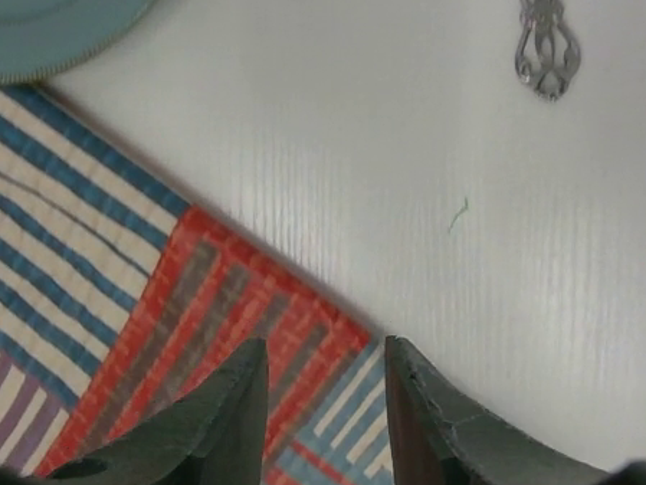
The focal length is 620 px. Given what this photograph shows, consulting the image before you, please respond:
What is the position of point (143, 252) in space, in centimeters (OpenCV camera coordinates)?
(-8.8, 0.5, 30.7)

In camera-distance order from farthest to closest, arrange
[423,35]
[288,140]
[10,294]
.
1. [10,294]
2. [288,140]
3. [423,35]

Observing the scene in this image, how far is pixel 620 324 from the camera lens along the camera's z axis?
0.269 meters

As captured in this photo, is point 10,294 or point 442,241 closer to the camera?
point 442,241

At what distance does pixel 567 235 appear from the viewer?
269 millimetres

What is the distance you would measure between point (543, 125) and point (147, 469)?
0.775 ft

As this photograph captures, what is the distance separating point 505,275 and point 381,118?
8.9 centimetres

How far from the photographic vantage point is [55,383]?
338 mm

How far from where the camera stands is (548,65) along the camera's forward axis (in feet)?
0.851

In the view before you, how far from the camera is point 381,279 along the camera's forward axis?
0.955 ft

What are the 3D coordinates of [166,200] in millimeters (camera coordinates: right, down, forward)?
(-74, -19, 297)

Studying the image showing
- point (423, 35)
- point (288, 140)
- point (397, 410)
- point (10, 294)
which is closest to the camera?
point (397, 410)

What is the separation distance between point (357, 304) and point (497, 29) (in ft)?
0.442

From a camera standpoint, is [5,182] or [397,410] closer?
[397,410]

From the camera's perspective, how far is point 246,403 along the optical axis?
0.353 feet

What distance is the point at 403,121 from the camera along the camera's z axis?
277 mm

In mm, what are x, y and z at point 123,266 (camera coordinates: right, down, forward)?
(-100, 13, 313)

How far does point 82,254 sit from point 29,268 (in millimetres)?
37

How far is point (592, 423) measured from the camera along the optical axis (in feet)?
0.915

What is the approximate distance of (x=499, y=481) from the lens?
0.214 ft

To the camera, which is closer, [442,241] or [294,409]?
[442,241]

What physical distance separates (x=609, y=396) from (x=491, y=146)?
12.5cm

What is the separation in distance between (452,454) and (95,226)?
268 mm
